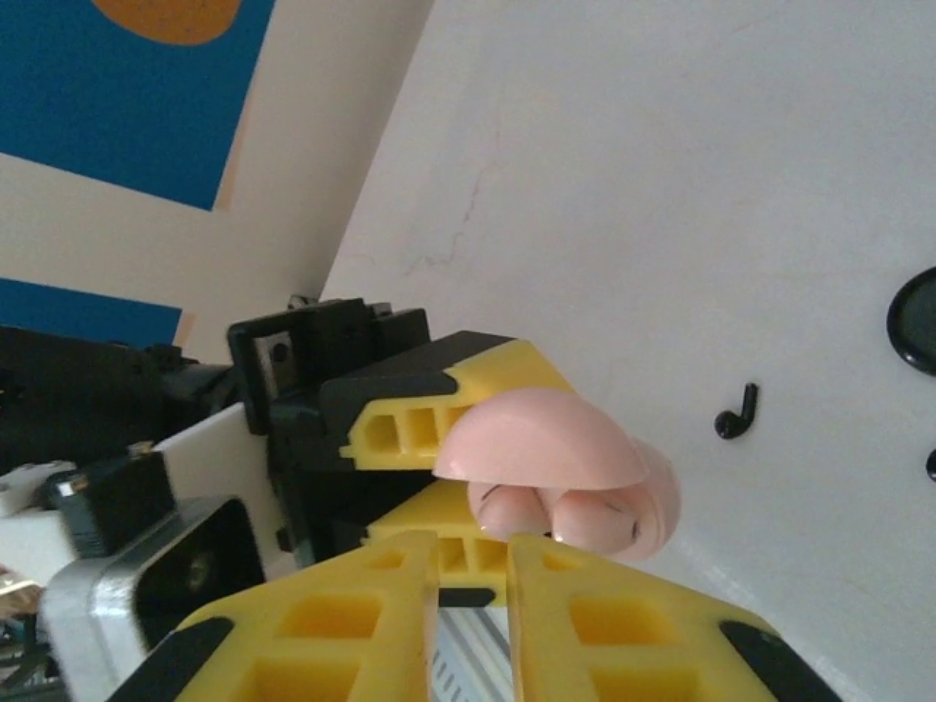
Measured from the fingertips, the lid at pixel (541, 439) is 47 millimetres away.
